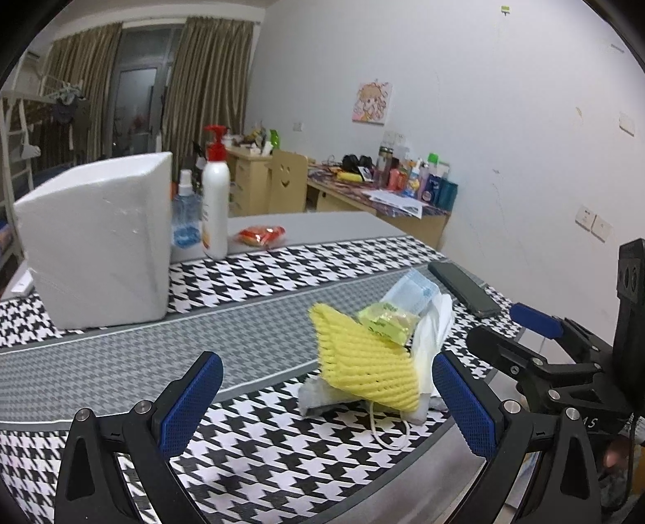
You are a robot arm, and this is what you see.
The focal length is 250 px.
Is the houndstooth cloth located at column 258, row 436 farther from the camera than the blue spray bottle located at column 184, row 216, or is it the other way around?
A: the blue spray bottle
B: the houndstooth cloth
A

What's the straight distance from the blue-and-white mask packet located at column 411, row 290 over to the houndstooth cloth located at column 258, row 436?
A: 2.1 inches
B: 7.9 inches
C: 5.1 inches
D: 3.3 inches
B

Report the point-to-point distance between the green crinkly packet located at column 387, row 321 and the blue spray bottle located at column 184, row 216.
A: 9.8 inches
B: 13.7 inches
B

